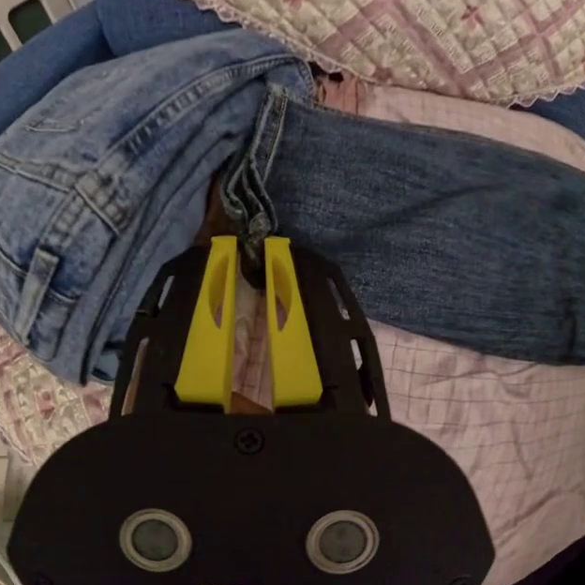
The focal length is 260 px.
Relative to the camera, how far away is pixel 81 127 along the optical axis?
0.13 meters

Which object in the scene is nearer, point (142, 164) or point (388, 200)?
point (142, 164)

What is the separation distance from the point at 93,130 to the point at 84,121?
1.18 inches

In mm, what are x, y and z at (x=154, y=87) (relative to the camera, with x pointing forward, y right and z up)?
(146, -107, 159)

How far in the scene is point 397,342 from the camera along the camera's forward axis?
23.5cm

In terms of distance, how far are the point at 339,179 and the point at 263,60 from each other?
169 mm

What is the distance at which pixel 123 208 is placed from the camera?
15.1cm

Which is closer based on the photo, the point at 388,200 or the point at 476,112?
the point at 388,200

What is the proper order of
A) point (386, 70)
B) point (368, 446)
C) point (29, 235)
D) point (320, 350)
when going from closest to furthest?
point (368, 446), point (320, 350), point (29, 235), point (386, 70)

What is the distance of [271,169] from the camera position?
0.26m

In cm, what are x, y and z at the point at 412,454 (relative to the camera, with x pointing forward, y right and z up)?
(5.4, 2.9, -3.9)

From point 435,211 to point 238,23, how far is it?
38.4 cm

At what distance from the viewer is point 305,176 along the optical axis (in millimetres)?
262

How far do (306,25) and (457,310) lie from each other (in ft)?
1.33

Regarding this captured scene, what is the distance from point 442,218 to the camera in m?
0.25

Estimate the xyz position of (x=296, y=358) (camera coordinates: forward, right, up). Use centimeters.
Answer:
(7.7, 0.1, -1.9)

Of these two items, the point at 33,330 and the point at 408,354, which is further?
the point at 408,354

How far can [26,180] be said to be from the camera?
0.396 ft

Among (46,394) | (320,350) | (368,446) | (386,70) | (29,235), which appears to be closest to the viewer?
(368,446)

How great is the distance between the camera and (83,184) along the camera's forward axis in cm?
12.7

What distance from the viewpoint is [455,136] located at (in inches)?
11.17

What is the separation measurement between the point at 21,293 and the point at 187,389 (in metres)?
0.17

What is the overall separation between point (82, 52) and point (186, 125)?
1.491 ft
